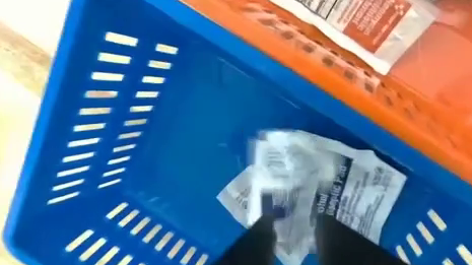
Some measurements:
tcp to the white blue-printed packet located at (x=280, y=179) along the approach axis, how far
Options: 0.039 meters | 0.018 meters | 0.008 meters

0.039 meters

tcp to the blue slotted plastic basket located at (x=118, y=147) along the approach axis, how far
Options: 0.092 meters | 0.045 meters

0.045 meters

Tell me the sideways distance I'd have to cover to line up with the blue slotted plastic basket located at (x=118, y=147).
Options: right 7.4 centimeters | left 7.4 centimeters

left 7.4 centimeters

